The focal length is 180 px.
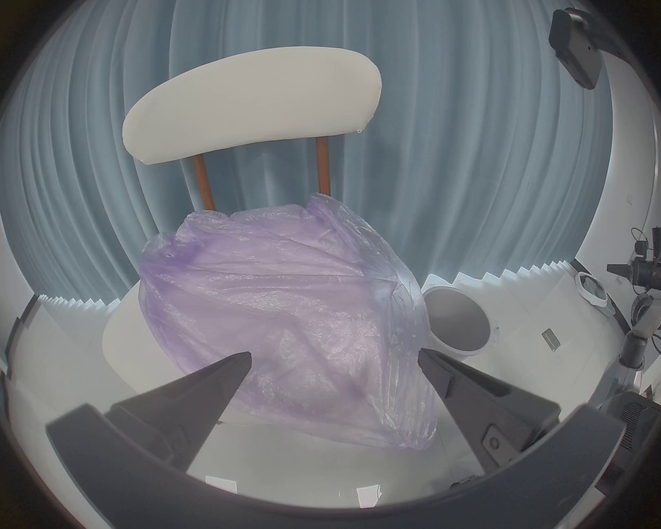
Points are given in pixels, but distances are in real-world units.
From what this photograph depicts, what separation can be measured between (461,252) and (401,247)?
0.31m

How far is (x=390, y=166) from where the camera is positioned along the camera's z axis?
0.48 m

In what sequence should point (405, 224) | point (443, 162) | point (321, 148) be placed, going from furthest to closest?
point (405, 224), point (443, 162), point (321, 148)

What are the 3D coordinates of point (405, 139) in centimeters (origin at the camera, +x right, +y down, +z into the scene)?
(20.0, -33.5, 39.9)

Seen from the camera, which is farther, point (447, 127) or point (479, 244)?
point (479, 244)

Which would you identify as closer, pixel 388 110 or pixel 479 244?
pixel 388 110

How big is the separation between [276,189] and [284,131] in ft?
0.65

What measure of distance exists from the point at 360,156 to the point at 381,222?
8.97 inches

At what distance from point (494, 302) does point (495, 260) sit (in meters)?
0.23

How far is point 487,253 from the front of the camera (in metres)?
0.76

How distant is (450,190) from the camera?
50.4 centimetres

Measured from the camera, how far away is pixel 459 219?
0.68 meters

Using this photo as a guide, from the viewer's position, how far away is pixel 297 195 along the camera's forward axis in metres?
0.53

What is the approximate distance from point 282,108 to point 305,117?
4.4cm

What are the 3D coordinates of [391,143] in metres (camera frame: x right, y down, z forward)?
(0.169, -0.340, 0.432)

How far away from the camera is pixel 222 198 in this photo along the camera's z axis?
48.4 cm

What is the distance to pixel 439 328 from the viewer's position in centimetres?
58.9

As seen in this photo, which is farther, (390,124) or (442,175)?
(442,175)

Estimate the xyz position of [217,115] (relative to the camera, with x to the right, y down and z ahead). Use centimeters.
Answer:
(-20.4, -26.9, 23.3)

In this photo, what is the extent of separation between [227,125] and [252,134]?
5.2cm

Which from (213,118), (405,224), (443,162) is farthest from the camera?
(405,224)

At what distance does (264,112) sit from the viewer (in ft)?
0.83

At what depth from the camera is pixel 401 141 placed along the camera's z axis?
0.41 meters
